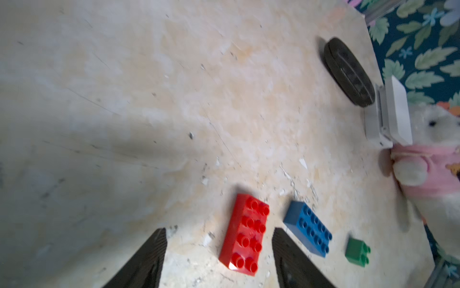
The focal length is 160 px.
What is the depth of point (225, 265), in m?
0.14
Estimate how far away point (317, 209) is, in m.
0.24
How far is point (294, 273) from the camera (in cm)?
7.5
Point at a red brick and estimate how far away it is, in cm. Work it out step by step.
Pixel: (244, 234)
Edges: (227, 228), (262, 238)
Span in the image = √((262 - 227)² + (238 - 228)²) = 36 px
Physical span ≈ 3.6 cm
Distance = focal length · physical span / span in the image = 160 · 3.6 / 36 = 16.0 cm
